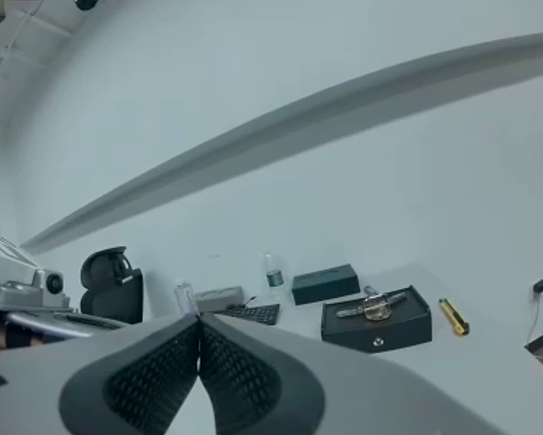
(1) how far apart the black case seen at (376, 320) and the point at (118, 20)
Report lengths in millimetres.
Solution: roughly 1954 mm
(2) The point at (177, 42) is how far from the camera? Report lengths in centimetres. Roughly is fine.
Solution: About 82 cm.
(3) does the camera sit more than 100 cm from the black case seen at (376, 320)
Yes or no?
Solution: No.
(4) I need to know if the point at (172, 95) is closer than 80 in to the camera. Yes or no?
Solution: Yes.
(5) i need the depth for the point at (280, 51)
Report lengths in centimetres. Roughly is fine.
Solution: Close to 75 cm.
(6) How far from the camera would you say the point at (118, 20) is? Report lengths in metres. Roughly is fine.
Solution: 0.87 m from the camera.
